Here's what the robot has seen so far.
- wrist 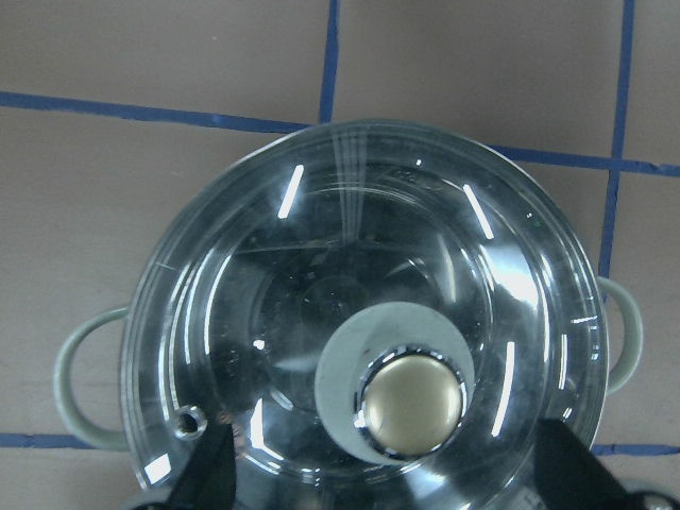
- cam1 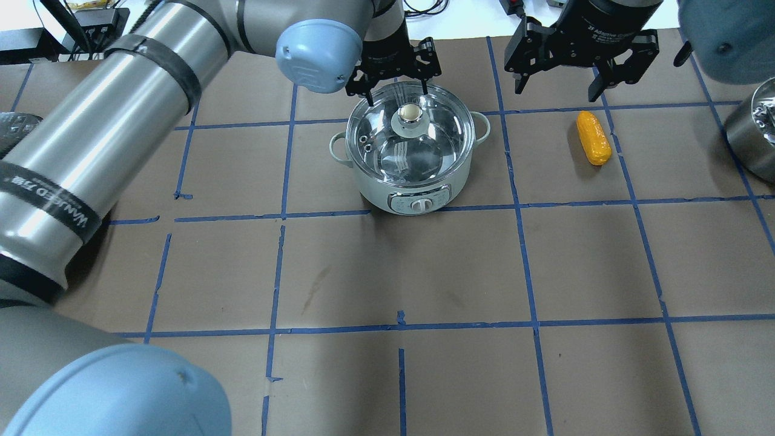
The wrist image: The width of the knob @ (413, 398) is 38 mm.
